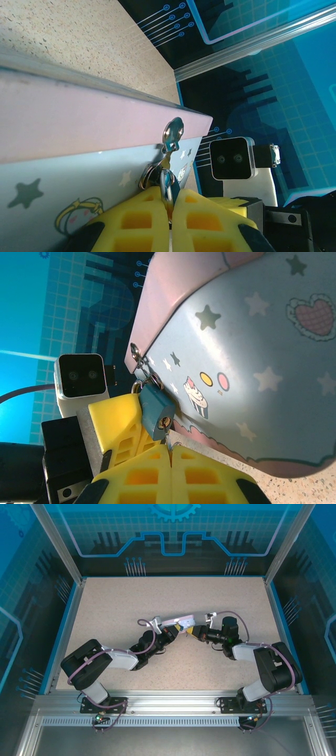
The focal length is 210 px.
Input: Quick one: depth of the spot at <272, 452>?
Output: 6 centimetres
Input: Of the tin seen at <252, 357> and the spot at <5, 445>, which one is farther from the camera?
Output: the spot at <5, 445>
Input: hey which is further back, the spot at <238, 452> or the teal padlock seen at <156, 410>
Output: the teal padlock seen at <156, 410>
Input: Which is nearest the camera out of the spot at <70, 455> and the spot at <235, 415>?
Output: the spot at <235, 415>
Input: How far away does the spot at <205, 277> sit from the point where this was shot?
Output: 5 centimetres
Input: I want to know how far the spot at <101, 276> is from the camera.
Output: 70 centimetres
